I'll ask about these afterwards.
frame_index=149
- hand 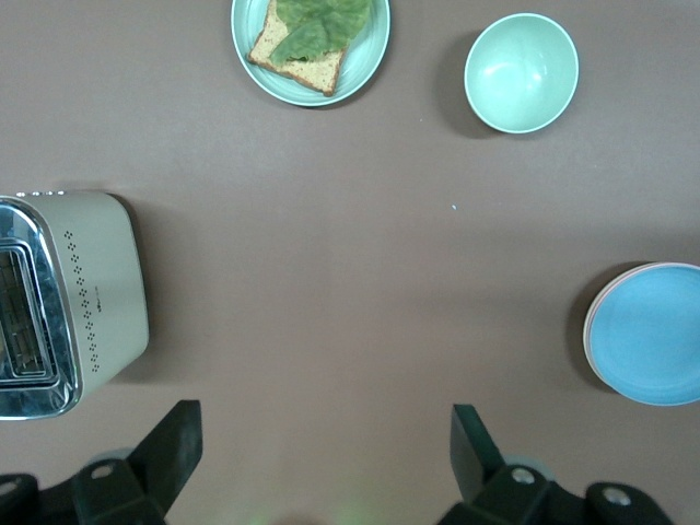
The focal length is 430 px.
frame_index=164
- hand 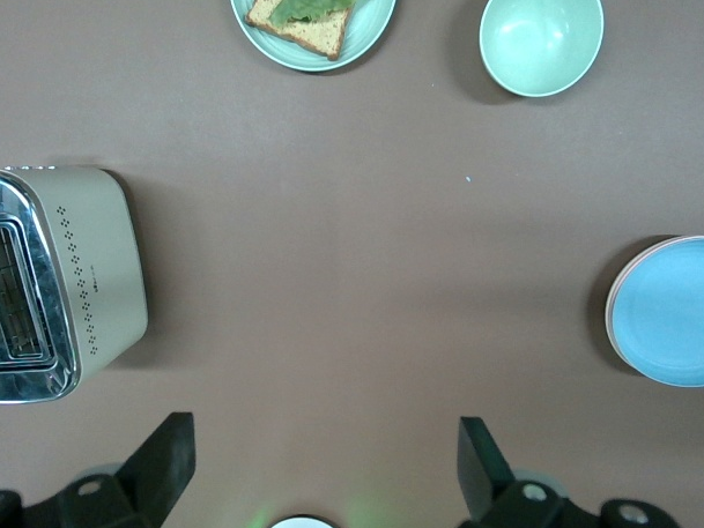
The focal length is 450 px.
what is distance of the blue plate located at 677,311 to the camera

0.592 meters

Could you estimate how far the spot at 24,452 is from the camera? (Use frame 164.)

0.701 meters

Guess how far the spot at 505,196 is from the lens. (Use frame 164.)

0.582 meters

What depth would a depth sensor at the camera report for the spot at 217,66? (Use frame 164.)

0.563 meters

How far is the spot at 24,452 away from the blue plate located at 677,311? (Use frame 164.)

0.990 meters

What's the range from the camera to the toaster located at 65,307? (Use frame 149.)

0.449 meters

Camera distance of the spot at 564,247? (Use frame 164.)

0.592 meters

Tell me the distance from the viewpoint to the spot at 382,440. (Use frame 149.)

0.657 meters

